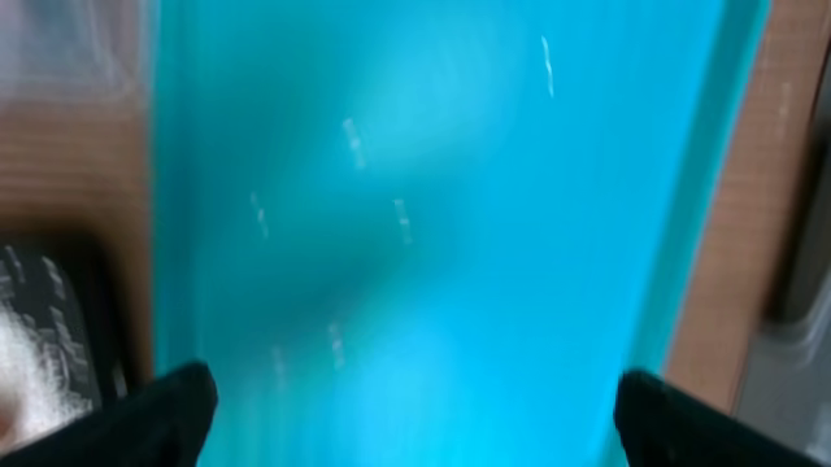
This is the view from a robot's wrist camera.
Is the teal tray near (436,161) beyond where the jaws end up after a 10 cm advance along their pointing direction?
Yep.
Left of the end effector or right of it, where's the teal tray?
Right.
